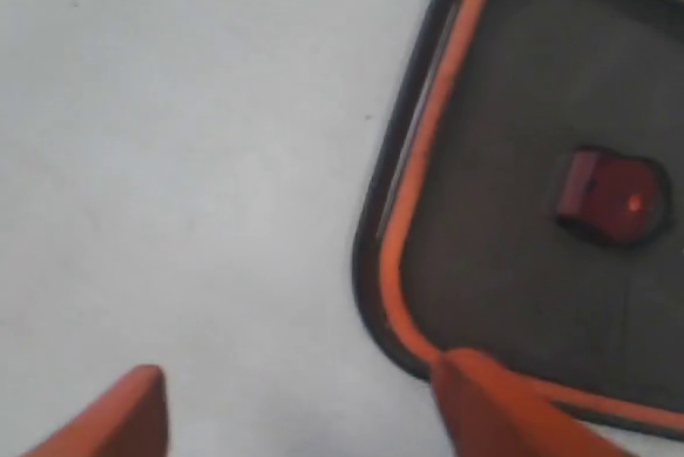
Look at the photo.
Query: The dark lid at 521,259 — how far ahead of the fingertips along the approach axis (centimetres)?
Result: 8.6 cm.
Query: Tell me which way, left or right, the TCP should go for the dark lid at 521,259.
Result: Right.
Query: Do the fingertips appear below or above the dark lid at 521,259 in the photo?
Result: Below.
